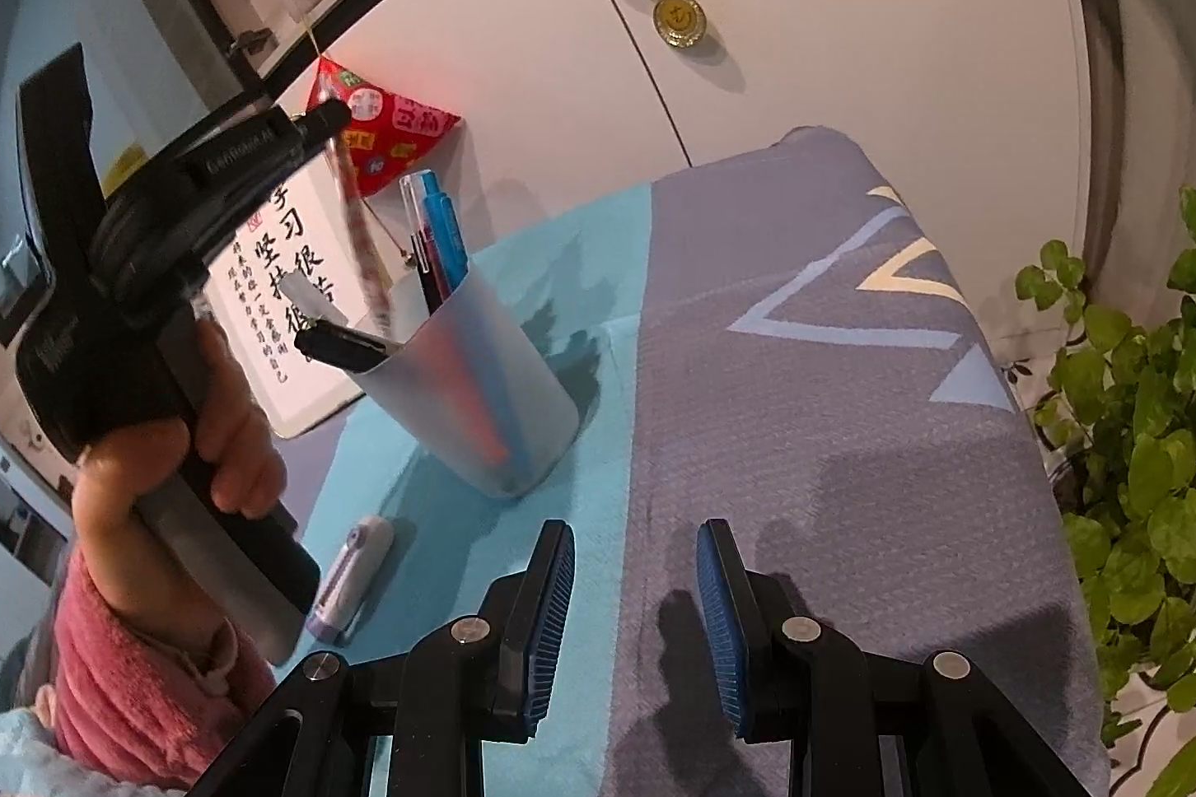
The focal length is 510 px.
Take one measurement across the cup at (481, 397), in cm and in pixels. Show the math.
True size ≈ 6.4 cm
Edges: (425, 447), (535, 349)
Size in the image = √((535 − 425)² + (447 − 349)²) = 147 px
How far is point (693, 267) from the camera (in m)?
0.291
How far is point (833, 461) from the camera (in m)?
0.175
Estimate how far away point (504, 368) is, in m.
0.201
